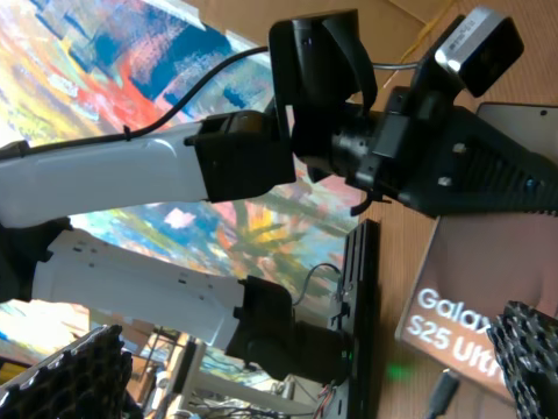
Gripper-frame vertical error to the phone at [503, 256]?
3.6cm down
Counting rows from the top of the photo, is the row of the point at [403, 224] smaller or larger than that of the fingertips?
smaller
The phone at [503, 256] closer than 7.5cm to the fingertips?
no
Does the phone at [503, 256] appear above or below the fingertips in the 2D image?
above
